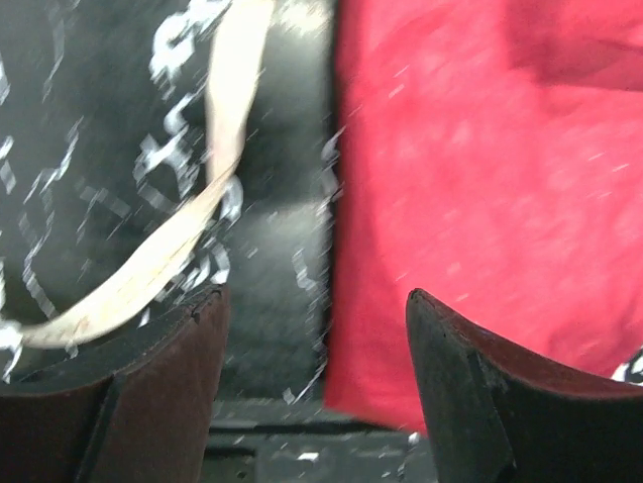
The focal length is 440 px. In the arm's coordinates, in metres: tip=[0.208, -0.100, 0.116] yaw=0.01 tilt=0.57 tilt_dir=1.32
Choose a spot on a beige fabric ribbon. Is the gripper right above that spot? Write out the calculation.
Beige fabric ribbon: pixel (123, 295)
Where the gripper would land: (287, 219)
Gap right in the image ~ -0.090 m
Gap up in the image ~ -0.037 m
Image right, in the arm's axes = (cos(yaw), sin(yaw)) = (cos(0.01), sin(0.01)) = (1.000, 0.010)
Image up, in the arm's axes = (-sin(yaw), cos(yaw)) = (-0.010, 1.000)
Move = gap right * image right + gap up * image up = -0.090 * (1.000, 0.010) + (-0.037) * (-0.010, 1.000) = (-0.090, -0.038) m
New position = tip + move = (0.208, -0.100) + (-0.090, -0.038) = (0.118, -0.138) m
Distance to move = sqrt((-0.090)**2 + (-0.038)**2) = 0.098 m
Lined up (within 0.02 m)? 0.098 >= 0.02, so no
